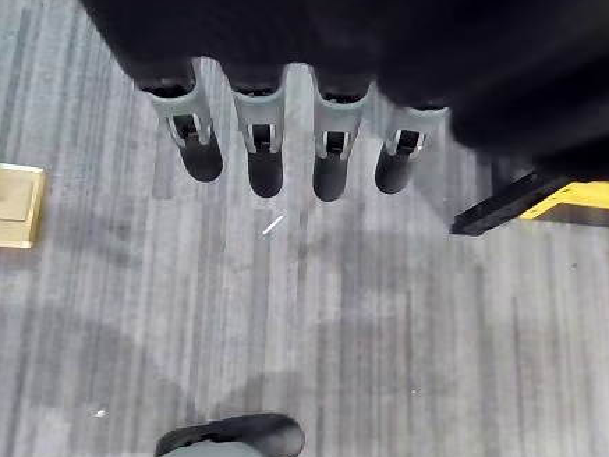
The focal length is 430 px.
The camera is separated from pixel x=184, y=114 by 0.13 meters.
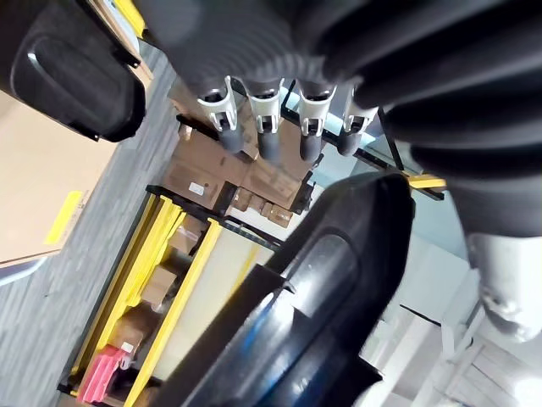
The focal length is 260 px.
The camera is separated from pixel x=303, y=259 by 0.17 meters.
